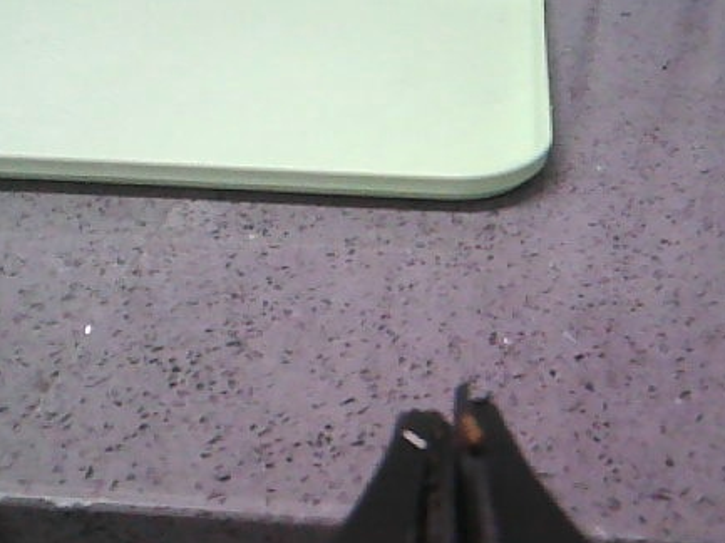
[request] In the approach direction, what's the distance between the fingertips and the tray seen at (208, 66)? Tell me briefly.
[reply] Roughly 28.8 cm ahead of the tips.
[request] The tray seen at (208, 66), left or right of the fingertips, and how much? Tell me briefly.
[reply] Close to 11.0 cm left.
